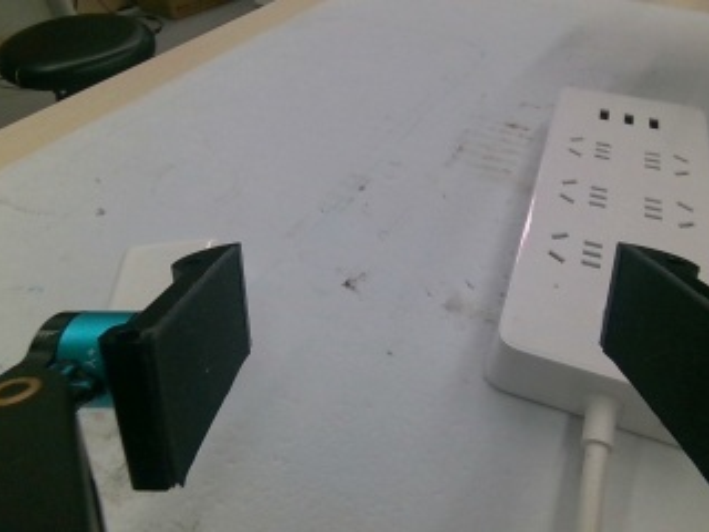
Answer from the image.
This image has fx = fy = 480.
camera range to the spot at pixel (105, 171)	310 millimetres
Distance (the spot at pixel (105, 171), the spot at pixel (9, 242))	69 millimetres
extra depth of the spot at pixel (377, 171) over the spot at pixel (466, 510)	135 millimetres
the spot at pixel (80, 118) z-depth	366 millimetres
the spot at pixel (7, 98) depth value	1813 millimetres
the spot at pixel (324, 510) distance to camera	164 millimetres
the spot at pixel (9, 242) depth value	268 millimetres
